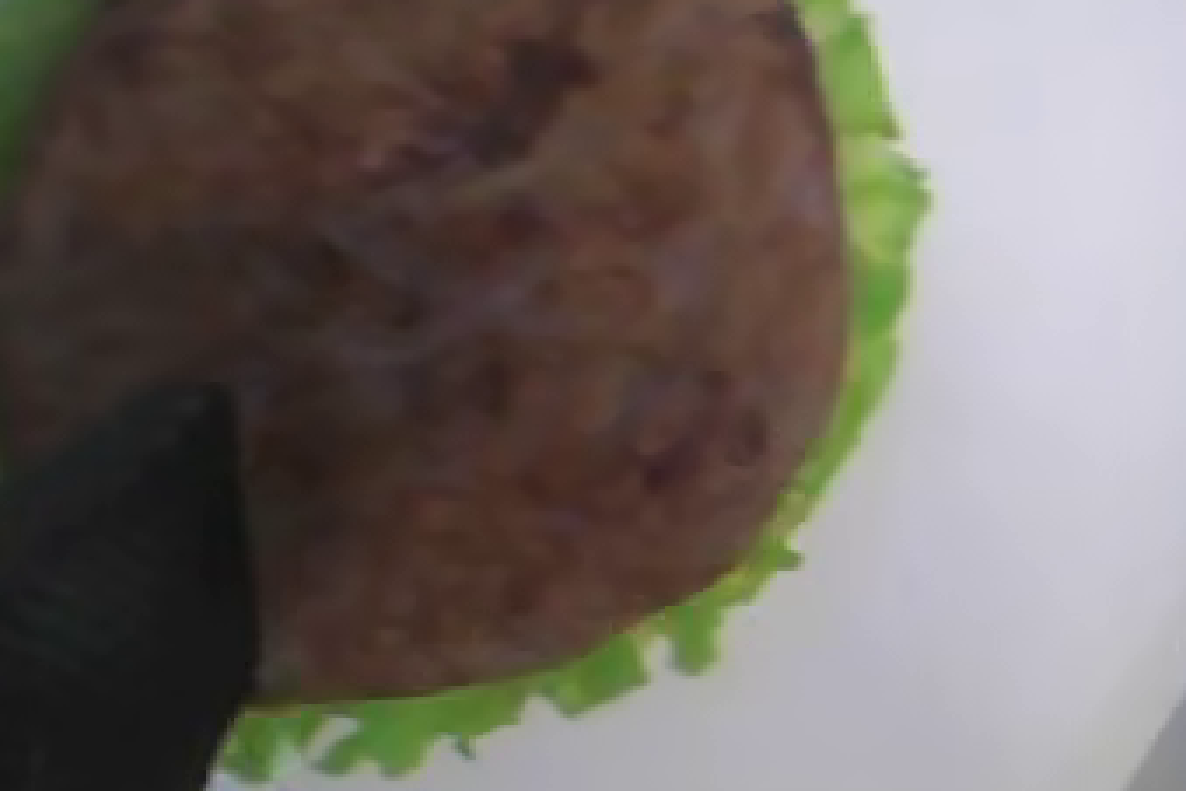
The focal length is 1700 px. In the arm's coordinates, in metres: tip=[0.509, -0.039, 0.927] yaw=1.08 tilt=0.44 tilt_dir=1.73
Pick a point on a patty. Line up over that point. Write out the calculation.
Patty: pixel (418, 299)
Going straight down, the gripper lands at: (576, 361)
Error right in the picture ≈ -0.015 m
Error up in the picture ≈ 0.007 m
Picture right, in the arm's axes = (cos(yaw), sin(yaw)) = (cos(1.08), sin(1.08)) = (0.471, 0.882)
Picture up, in the arm's axes = (-sin(yaw), cos(yaw)) = (-0.882, 0.471)
Move = error right * picture right + error up * picture up = -0.015 * (0.471, 0.882) + 0.007 * (-0.882, 0.471) = (-0.013, -0.010) m
New position = tip + move = (0.509, -0.039) + (-0.013, -0.010) = (0.496, -0.049) m
Distance to move = sqrt((-0.013)^2 + (-0.010)^2) = 0.016 m
Lined up already (within 0.02 m)? 0.016 < 0.02, so yes
